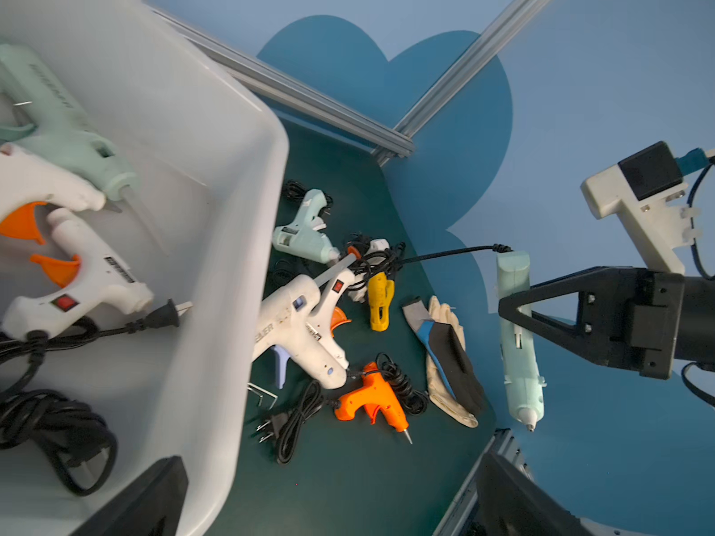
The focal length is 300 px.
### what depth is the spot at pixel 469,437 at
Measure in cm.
56.8 cm

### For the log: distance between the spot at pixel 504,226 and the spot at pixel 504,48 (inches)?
12.9 in

